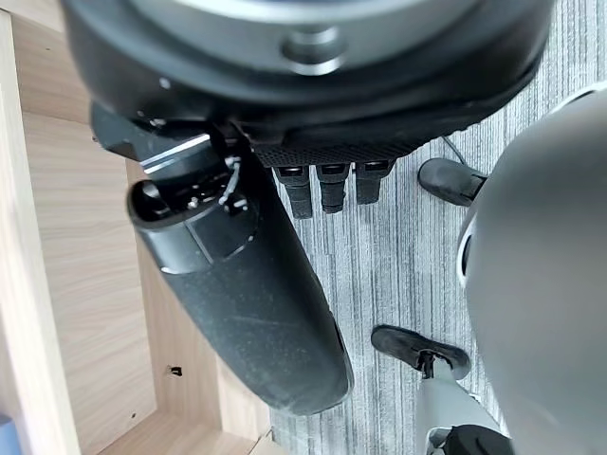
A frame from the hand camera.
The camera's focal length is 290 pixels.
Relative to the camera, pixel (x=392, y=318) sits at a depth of 627 millimetres.
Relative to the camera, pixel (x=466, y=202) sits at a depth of 520 millimetres.
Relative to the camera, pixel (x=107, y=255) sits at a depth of 661 millimetres.
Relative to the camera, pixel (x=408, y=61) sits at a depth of 48 millimetres.
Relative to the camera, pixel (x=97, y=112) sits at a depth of 64 millimetres.
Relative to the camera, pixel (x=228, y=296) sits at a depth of 66 millimetres.
